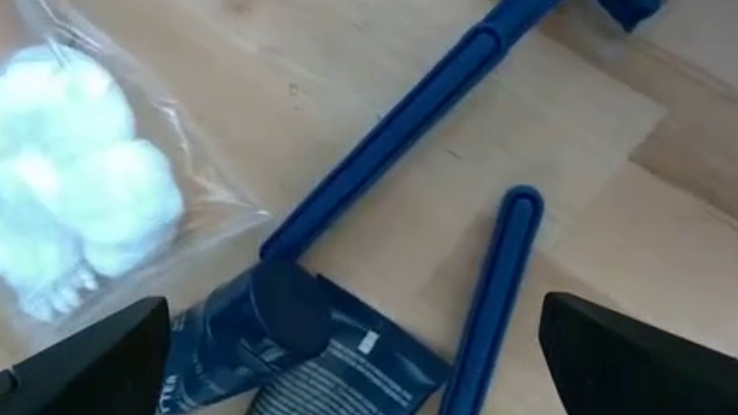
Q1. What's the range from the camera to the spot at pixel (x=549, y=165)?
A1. 0.146 m

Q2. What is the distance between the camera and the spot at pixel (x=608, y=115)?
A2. 0.141 m

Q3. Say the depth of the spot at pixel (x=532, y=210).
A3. 0.142 m

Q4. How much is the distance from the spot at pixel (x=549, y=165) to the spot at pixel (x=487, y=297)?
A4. 0.036 m

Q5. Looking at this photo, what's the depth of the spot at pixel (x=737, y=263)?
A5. 0.140 m

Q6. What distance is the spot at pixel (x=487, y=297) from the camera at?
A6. 0.144 m

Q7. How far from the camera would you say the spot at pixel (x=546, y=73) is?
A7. 0.143 m

